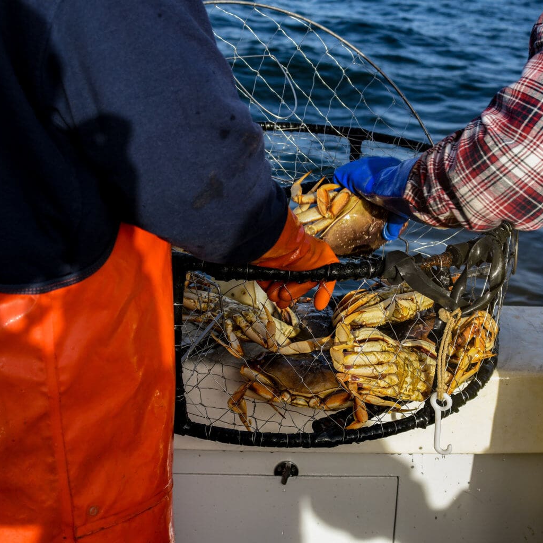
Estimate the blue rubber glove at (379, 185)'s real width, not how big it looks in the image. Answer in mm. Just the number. 133
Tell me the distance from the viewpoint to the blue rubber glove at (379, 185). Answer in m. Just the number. 1.903
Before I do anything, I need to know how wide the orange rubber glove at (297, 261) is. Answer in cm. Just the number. 14.4
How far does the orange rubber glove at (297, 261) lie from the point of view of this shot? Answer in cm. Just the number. 168.8
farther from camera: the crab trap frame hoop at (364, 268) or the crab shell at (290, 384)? crab shell
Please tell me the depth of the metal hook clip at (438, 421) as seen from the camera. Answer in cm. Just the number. 190.0
